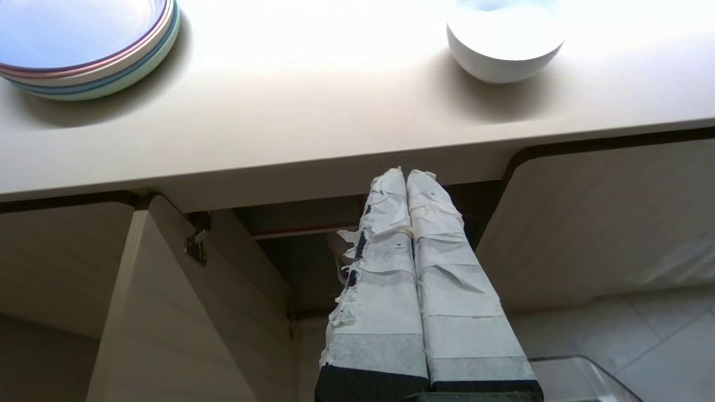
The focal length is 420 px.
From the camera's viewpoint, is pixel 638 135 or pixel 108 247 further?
pixel 108 247

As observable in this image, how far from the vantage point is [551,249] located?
724 mm

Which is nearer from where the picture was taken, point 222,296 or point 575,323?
point 222,296

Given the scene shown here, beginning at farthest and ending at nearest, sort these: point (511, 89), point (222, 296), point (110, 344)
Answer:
point (222, 296) → point (511, 89) → point (110, 344)

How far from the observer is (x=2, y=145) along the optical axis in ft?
1.463

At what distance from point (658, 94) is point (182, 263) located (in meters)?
0.563

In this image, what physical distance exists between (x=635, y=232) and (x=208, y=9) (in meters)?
0.725

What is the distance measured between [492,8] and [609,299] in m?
1.093

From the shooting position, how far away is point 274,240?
102.0 centimetres

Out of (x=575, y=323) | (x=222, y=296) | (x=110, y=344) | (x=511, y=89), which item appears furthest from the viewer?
(x=575, y=323)

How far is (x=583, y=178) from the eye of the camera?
19.72 inches

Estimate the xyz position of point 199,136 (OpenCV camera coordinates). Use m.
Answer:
(-0.161, -0.066, 0.435)

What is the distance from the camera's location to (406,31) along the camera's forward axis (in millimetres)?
493

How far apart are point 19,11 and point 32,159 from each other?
0.573 ft

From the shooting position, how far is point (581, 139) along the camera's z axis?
0.428m

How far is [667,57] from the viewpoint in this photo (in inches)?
18.10

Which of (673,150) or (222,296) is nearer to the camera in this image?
(673,150)

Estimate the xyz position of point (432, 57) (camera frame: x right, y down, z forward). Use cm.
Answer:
(8.3, -16.0, 47.2)

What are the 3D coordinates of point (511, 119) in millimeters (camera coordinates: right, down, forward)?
(156, -83, 426)

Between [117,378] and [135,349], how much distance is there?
3.2 centimetres

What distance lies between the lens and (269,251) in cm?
102.6

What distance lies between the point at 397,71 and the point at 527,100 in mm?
141

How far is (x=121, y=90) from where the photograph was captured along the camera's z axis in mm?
473
